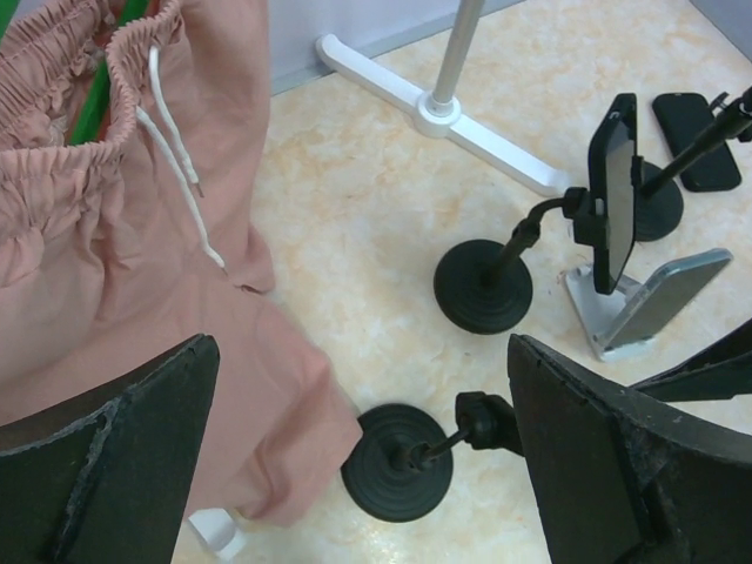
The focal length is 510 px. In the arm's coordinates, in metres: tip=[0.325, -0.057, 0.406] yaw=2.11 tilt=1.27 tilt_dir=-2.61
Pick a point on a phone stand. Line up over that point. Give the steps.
Phone stand: at (623, 317)
Going straight down, the gripper lands at: (352, 453)
Error right in the picture ~ 0.261 m
Error up in the picture ~ 0.120 m
Picture right, in the arm's axes = (cos(yaw), sin(yaw)) = (cos(2.11), sin(2.11)) = (-0.513, 0.858)
Picture up, in the arm's axes = (-sin(yaw), cos(yaw)) = (-0.858, -0.513)
Move = error right * picture right + error up * picture up = 0.261 * (-0.513, 0.858) + 0.120 * (-0.858, -0.513) = (-0.237, 0.162) m
Goal = tip + move = (0.325, -0.057) + (-0.237, 0.162) = (0.088, 0.105) m
Distance to move = sqrt((-0.237)**2 + 0.162**2) = 0.287 m
Lined up already (within 0.02 m)? 0.287 >= 0.02, so no
